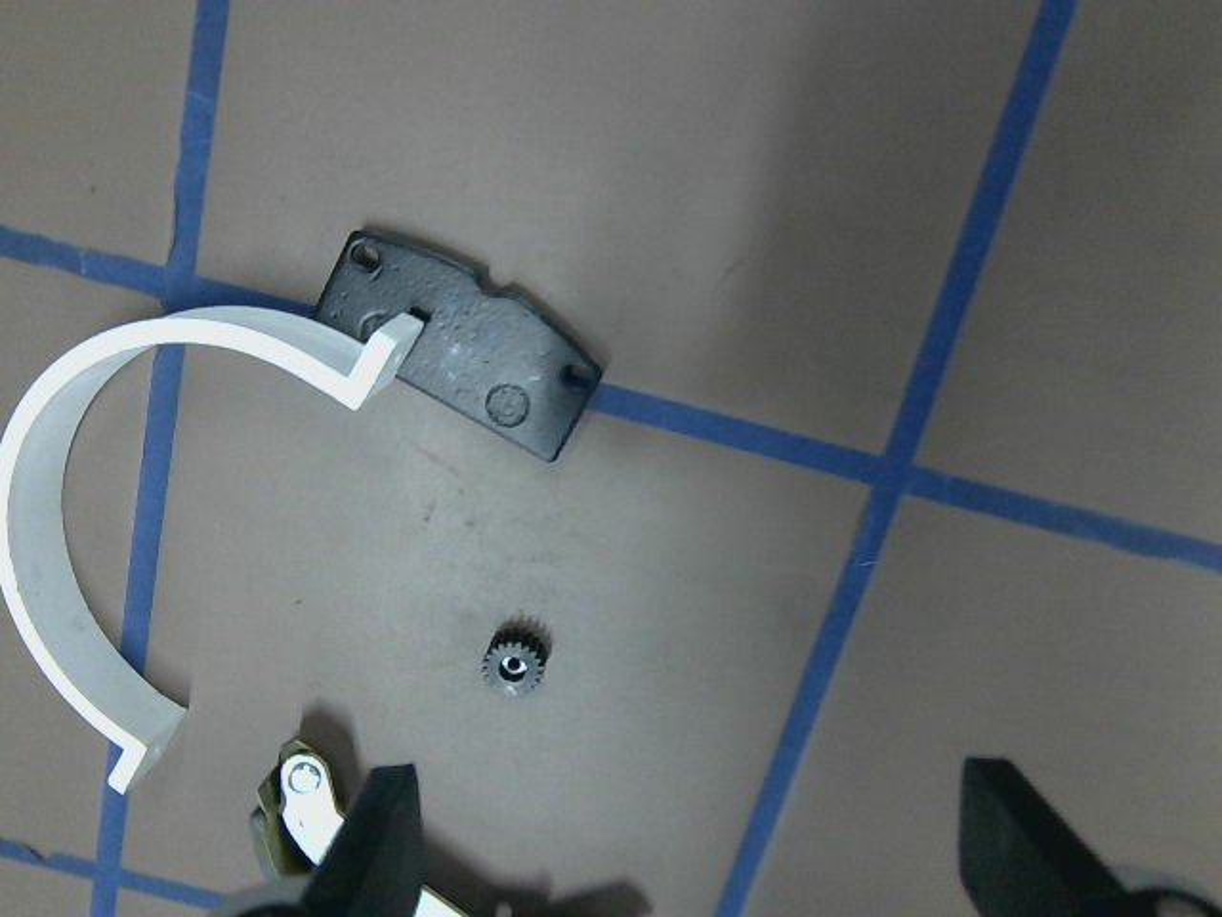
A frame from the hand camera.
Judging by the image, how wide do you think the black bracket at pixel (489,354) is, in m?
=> 0.038 m
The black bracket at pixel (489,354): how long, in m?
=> 0.089 m
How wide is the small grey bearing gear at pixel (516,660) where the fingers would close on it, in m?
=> 0.021 m
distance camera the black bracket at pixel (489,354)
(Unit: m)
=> 0.280 m
